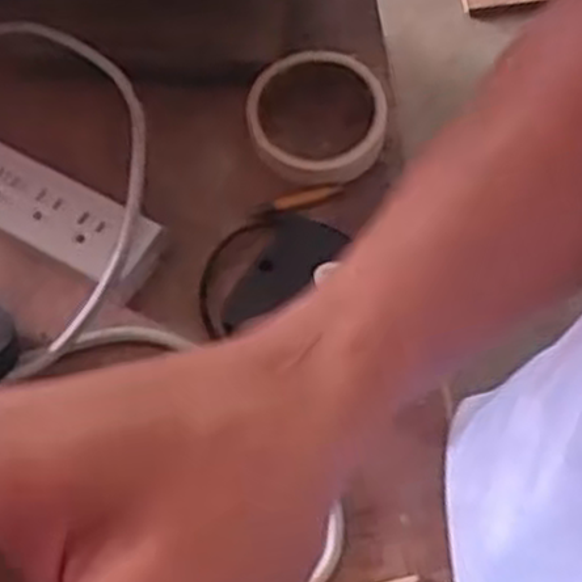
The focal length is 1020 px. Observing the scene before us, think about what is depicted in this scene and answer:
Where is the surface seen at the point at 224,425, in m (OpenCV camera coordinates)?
(-0.013, 0.027, 0.209)

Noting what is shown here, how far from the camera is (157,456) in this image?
0.652ft

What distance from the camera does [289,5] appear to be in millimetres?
691

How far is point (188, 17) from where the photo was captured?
2.240 ft

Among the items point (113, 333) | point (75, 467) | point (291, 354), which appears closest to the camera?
point (75, 467)

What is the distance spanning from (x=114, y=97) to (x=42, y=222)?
0.10 metres

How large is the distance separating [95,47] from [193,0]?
0.258 ft

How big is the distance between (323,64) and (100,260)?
0.641ft

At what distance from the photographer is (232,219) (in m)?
0.65

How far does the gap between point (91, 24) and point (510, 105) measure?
412 millimetres

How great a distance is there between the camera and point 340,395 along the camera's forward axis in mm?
228

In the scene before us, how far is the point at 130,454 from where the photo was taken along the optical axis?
0.651ft

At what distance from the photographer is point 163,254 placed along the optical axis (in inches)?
25.44

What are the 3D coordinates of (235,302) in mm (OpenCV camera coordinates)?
(-31, 6, 577)

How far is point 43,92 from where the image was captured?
0.67 m

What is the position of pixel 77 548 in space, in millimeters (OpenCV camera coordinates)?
(-39, 47, 194)

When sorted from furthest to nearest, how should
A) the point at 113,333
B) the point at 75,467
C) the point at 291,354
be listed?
the point at 113,333, the point at 291,354, the point at 75,467

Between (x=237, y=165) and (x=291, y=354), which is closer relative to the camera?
(x=291, y=354)

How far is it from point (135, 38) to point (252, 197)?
0.435ft

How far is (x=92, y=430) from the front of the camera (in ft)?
0.66

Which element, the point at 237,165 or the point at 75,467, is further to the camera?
the point at 237,165

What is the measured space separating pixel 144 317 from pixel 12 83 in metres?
0.18

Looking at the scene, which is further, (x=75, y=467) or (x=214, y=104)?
(x=214, y=104)
